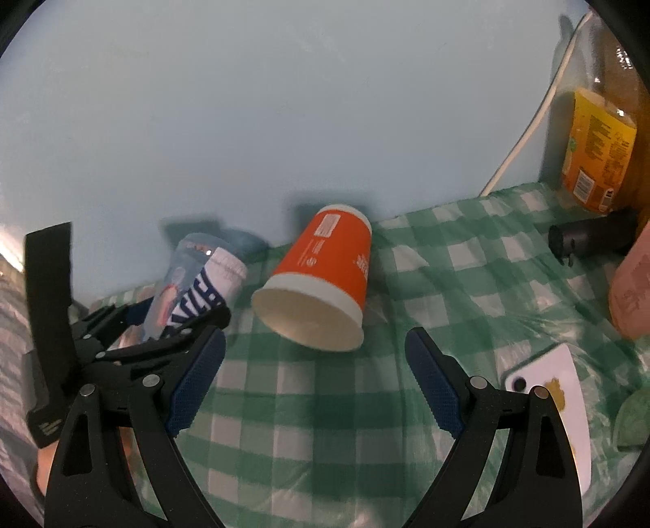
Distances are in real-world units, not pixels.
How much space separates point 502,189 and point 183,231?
393mm

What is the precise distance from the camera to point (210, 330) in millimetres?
101

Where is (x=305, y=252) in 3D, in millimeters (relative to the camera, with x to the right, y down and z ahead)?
(-7, -8, 178)

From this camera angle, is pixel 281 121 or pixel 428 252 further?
pixel 428 252

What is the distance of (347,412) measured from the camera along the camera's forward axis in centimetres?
16.9

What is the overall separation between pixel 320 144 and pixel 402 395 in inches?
8.55

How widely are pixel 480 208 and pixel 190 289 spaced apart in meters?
0.291

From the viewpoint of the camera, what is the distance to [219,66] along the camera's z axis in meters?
0.138

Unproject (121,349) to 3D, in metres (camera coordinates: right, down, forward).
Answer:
(-0.121, 0.053, 0.115)

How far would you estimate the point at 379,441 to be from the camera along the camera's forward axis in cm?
14.7

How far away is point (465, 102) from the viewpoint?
158 millimetres

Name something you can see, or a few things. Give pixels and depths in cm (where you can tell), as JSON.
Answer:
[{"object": "paper cup", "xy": [321, 284], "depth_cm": 15.4}, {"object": "wall", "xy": [244, 102], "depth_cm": 16.7}, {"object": "dark cylinder", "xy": [589, 238]}, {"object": "checked cloth", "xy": [447, 260], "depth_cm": 21.1}, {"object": "juice bottle", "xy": [597, 150]}, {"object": "phone", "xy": [565, 406]}]

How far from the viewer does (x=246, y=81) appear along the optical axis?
0.152 meters

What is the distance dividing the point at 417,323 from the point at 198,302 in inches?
6.90

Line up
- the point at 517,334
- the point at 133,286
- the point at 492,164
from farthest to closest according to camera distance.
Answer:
1. the point at 133,286
2. the point at 492,164
3. the point at 517,334

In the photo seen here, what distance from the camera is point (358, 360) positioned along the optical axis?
0.192 m

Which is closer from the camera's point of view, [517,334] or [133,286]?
[517,334]

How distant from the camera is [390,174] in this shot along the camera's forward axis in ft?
0.747
